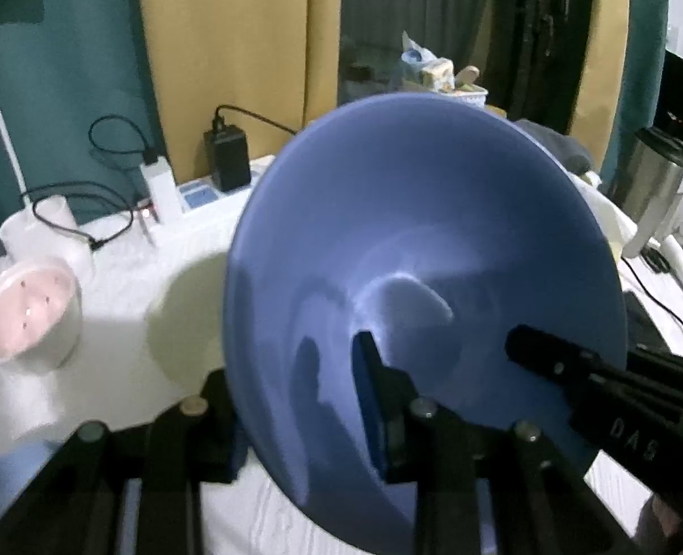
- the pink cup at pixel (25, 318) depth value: 9.1 inches.
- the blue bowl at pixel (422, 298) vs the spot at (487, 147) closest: The spot at (487, 147).
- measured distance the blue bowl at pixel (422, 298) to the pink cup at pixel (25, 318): 13.7 inches.
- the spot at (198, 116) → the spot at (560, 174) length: 14.1 inches.
